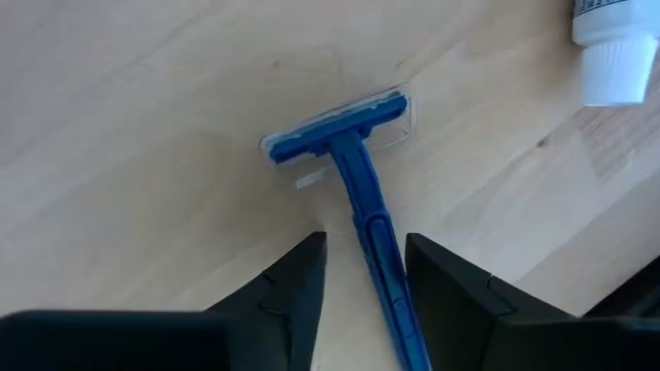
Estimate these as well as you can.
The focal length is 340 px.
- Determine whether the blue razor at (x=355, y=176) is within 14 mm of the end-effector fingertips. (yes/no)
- No
